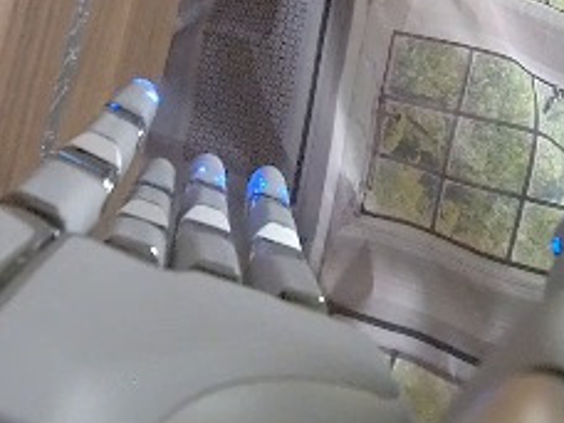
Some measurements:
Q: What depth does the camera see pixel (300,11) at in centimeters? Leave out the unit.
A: 50.9
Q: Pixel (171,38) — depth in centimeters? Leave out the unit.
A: 54.6
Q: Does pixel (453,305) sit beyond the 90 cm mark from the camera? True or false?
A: False
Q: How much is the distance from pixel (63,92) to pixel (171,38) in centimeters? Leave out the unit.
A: 27.4
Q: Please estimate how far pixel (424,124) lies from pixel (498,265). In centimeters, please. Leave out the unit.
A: 13.4
